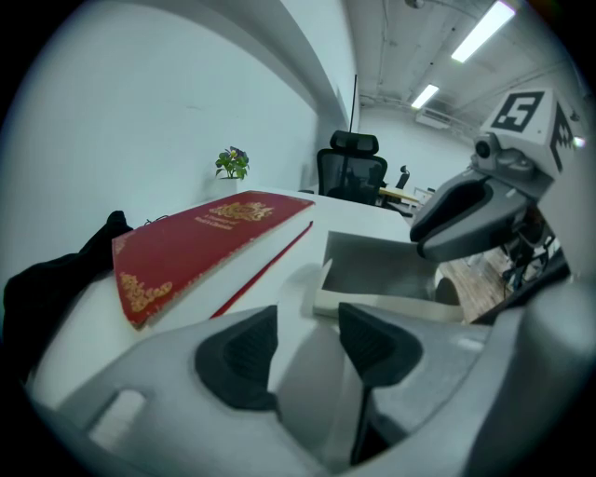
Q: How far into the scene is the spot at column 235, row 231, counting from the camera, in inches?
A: 5
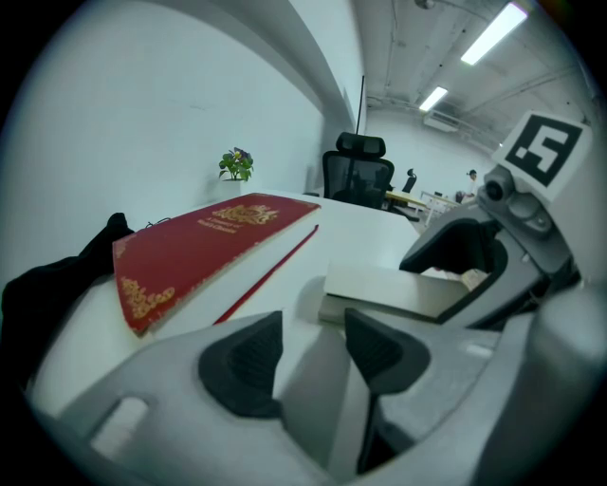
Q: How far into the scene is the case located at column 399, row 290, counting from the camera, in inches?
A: 4
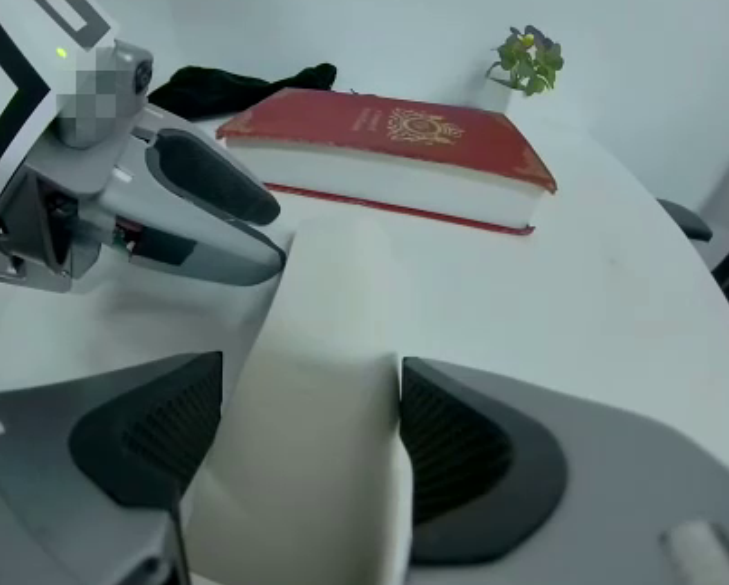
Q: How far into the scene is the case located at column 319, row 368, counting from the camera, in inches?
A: 4
